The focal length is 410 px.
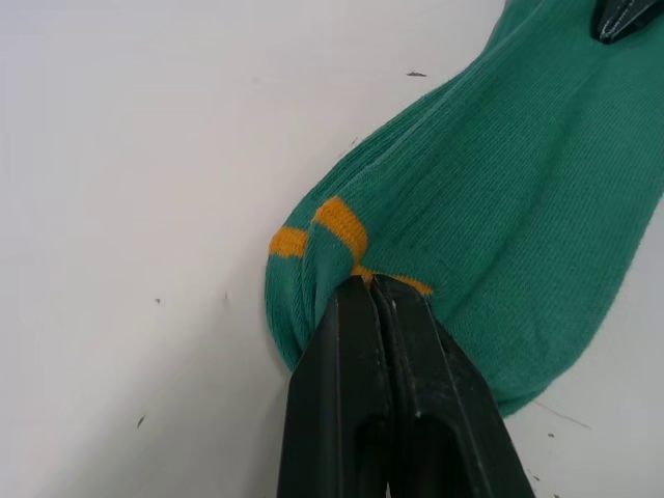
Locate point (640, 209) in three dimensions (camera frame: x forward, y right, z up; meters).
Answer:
(0.113, 0.085, 0.010)

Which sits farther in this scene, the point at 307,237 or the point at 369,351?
the point at 307,237

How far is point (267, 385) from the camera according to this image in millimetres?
96

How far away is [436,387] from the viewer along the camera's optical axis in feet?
0.20

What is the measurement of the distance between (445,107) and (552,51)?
0.06 m

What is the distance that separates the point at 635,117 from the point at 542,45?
0.04m

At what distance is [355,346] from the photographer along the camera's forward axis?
0.213ft

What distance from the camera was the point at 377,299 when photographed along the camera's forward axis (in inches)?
3.05

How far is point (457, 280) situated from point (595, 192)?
1.98 inches

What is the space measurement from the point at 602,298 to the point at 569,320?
1.2 cm

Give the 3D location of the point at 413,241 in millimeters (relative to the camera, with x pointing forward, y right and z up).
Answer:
(103, 19, 1)

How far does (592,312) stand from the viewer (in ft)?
0.32

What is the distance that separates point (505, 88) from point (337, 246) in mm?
83

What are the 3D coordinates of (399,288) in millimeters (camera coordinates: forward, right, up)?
(78, 12, -9)

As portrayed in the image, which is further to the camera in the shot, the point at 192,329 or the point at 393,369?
the point at 192,329

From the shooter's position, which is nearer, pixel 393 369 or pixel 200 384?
pixel 393 369

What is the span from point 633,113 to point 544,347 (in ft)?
0.30

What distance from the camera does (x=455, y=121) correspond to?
116 millimetres

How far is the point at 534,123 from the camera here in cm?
12.2

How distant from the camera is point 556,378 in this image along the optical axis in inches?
3.75

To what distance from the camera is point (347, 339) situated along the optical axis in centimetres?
6.6
